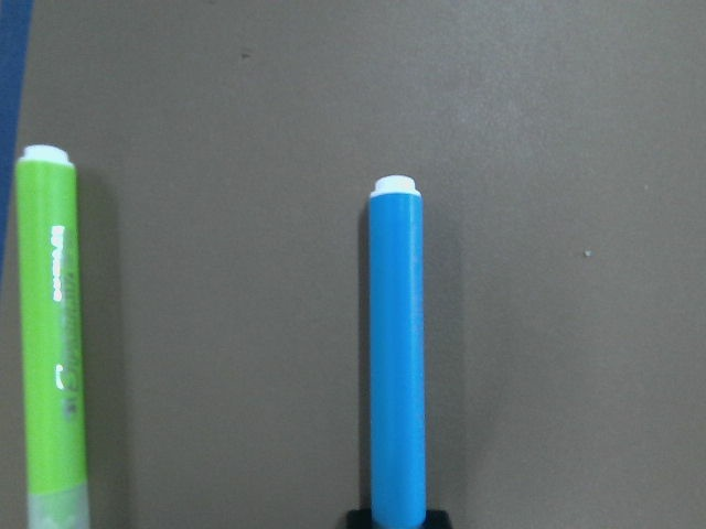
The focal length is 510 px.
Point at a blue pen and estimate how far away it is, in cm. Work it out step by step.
Location: (395, 201)
Endpoints: (371, 352), (422, 351)
Apparent span = sqrt((422 - 371)^2 + (352 - 351)^2) = 51 px
Real span: about 1.4 cm
Depth = focal length * real span / apparent span = 510 * 1.4 / 51 = 14.0 cm
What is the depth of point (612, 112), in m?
0.165
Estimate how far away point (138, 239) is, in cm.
15.7
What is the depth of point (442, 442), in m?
0.155
